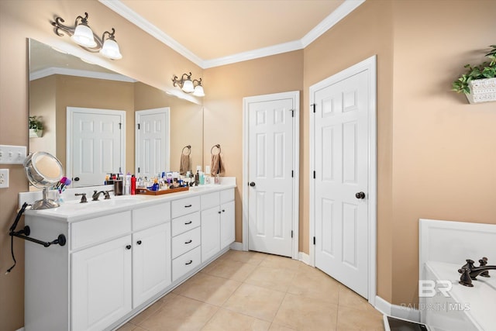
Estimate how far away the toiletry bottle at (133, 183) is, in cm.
227.5
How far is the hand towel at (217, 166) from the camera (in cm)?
323.0
